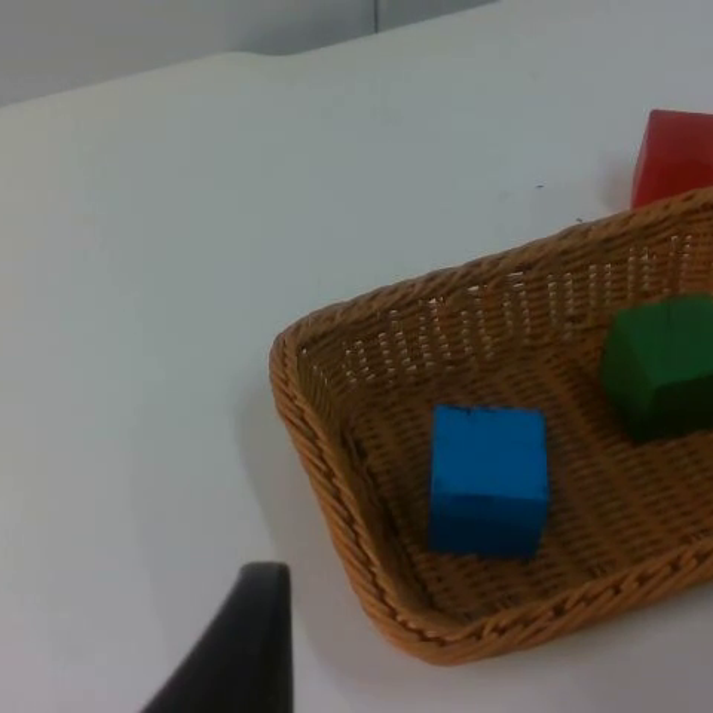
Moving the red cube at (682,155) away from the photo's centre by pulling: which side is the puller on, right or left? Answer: right
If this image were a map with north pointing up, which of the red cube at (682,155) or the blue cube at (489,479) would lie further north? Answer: the red cube
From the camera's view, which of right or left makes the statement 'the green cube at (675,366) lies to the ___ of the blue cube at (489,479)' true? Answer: right
